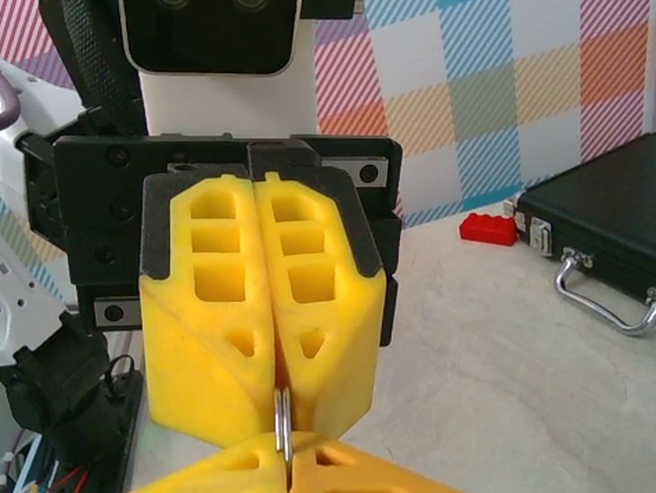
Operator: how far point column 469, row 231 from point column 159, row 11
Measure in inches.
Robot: 23.3in
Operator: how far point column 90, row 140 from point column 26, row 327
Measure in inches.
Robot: 13.4in
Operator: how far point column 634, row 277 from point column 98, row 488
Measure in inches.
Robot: 20.2in
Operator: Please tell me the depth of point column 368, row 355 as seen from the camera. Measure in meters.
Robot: 0.110m
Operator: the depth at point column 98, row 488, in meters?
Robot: 0.456m
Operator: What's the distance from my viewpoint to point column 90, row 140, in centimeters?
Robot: 13.9cm
